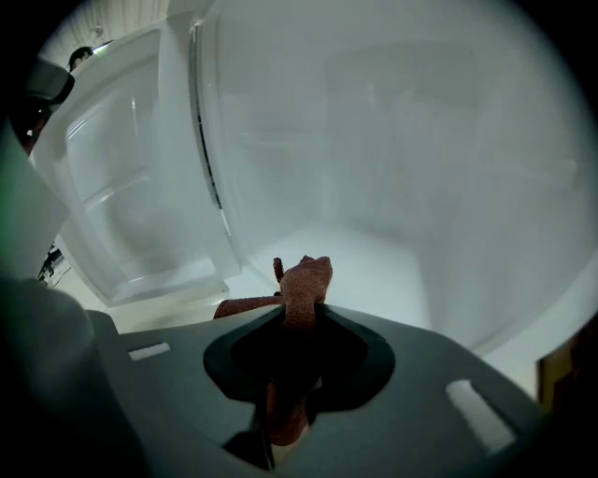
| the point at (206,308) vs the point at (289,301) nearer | point at (289,301) |
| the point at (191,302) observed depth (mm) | 208 |
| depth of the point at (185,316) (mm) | 187 |
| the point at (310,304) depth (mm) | 97 |
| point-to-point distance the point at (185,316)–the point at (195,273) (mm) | 89 |
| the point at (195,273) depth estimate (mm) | 199 |
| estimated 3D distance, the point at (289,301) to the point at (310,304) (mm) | 16 |
